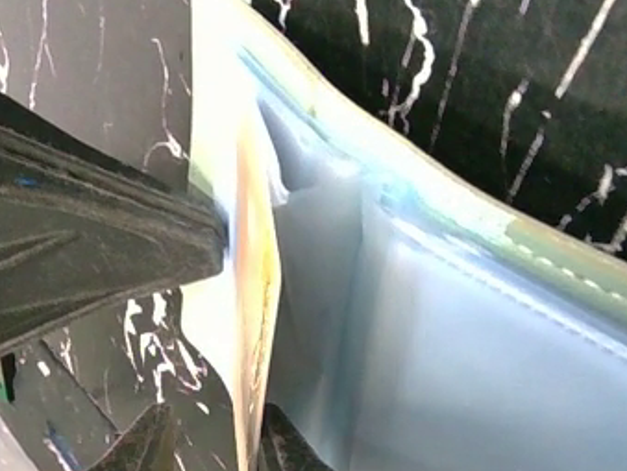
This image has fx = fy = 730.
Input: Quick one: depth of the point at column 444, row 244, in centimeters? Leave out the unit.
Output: 13.0
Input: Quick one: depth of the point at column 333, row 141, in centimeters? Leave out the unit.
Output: 14.4
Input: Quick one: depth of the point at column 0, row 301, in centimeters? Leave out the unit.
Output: 18.0
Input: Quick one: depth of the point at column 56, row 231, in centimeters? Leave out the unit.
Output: 16.5
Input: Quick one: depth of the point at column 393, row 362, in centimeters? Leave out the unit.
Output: 14.7
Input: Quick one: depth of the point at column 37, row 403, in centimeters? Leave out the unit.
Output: 39.0
